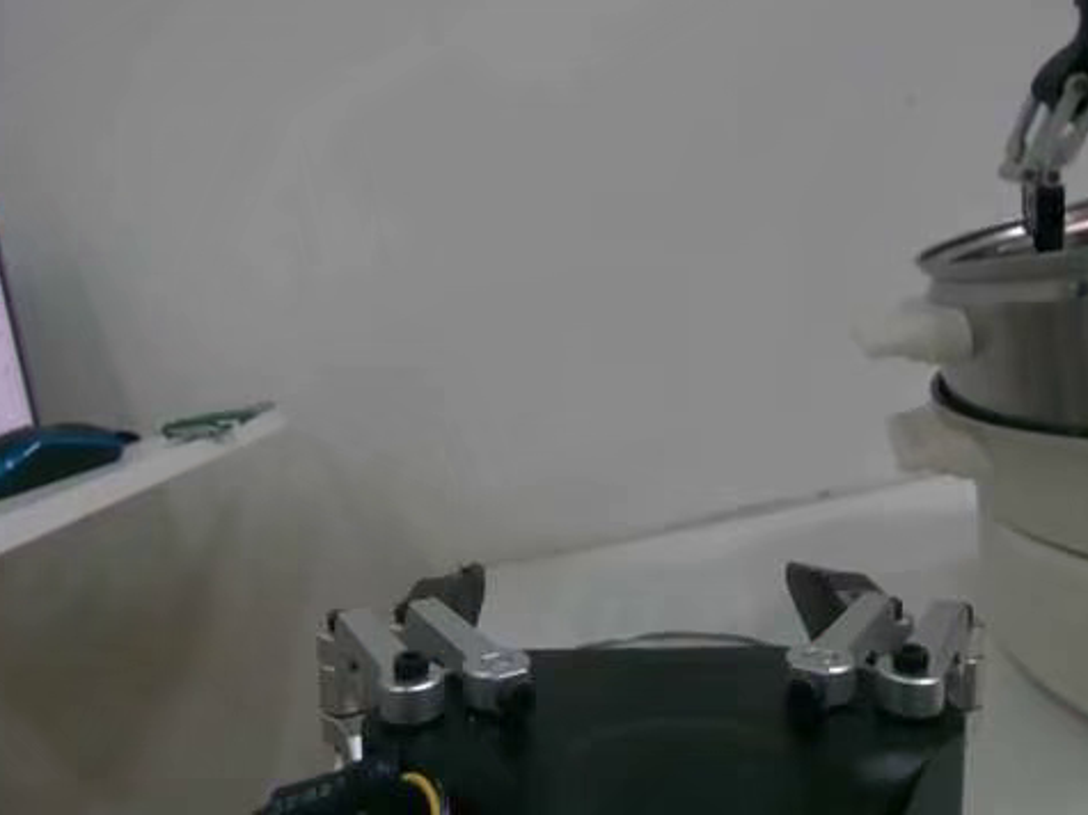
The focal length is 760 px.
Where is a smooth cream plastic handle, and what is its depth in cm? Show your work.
Location: (924, 333)
Edge pixels: (853, 330), (970, 330)
Size in pixels = 970 - 853 = 117 px
True size: about 5.4 cm
Distance from the camera = focal length * true size / size in pixels = 760 * 5.4 / 117 = 35.1 cm
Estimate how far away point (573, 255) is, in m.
0.686
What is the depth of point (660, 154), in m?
0.656
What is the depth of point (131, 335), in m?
0.759
